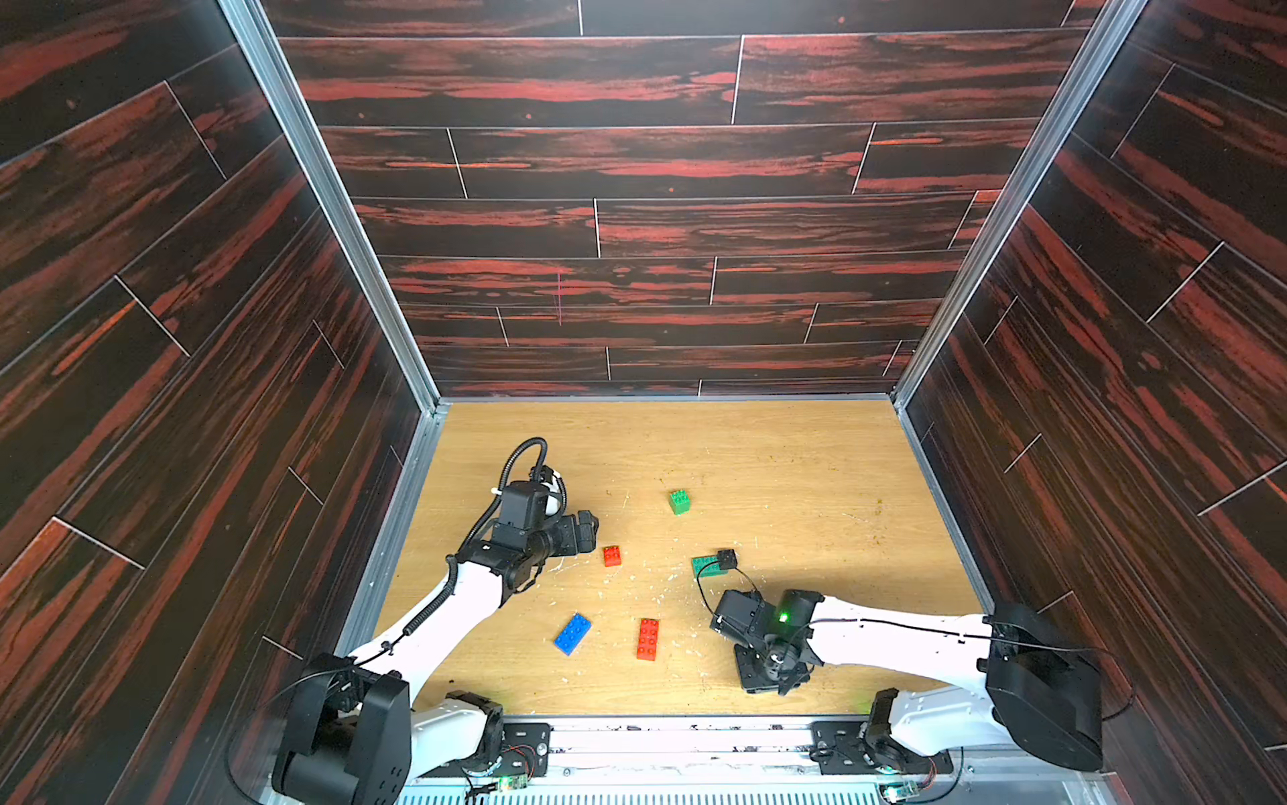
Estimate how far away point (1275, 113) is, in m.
0.51
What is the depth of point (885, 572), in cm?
93.7
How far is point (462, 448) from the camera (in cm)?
116.8
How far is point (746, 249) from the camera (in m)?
0.93
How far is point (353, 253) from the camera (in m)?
0.93
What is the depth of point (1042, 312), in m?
0.81
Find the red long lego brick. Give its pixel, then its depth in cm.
(647, 632), 85.6 cm
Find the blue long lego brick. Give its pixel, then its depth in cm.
(575, 630), 84.8 cm
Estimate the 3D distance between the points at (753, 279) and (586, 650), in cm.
76.7
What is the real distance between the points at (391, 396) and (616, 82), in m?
0.77
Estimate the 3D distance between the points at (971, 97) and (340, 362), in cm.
114.1
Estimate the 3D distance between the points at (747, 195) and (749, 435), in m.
0.52
